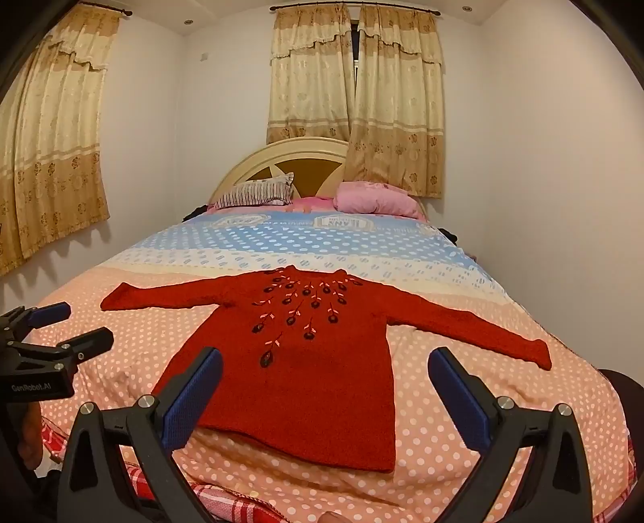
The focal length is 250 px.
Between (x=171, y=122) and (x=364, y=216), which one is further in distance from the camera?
(x=171, y=122)

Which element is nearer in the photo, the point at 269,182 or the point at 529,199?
the point at 529,199

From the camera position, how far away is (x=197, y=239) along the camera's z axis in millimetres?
1037

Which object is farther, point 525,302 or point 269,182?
point 269,182

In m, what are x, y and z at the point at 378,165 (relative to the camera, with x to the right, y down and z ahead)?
(0.434, -0.892, 1.822)

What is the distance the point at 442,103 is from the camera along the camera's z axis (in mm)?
1525

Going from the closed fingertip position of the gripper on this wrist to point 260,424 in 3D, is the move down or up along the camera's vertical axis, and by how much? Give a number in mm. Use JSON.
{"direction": "down", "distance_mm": 159}

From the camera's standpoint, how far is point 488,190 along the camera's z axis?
1.787 m

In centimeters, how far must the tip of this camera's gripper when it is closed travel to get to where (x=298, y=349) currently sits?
29.6

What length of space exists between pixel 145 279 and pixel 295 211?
1.085 metres

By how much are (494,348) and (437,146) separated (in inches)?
73.66

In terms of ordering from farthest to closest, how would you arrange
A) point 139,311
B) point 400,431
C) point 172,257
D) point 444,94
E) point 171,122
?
point 171,122 → point 444,94 → point 172,257 → point 139,311 → point 400,431

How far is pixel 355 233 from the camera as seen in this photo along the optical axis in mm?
1126

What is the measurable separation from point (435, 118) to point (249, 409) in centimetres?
222.4

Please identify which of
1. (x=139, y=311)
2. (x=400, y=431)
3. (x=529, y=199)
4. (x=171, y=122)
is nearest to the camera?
(x=400, y=431)

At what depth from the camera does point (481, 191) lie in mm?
1799

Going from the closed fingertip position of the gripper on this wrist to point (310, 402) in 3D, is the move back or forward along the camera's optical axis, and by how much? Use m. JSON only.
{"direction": "forward", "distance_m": 0.190}

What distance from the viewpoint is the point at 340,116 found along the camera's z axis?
1746mm

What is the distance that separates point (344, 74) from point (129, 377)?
7.489ft

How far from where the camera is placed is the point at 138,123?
1.415 meters

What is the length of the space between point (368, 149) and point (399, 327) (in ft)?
5.646

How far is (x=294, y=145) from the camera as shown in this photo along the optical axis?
1860 millimetres

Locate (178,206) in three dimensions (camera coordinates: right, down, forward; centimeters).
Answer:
(-157.2, -74.3, 225.5)

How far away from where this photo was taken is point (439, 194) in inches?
73.11

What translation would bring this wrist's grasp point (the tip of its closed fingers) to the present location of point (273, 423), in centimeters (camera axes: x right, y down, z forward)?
(-6.8, 15.8, 15.3)

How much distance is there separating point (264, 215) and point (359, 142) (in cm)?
99.7

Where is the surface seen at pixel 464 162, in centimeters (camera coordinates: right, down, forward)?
(121.0, -98.5, 174.4)
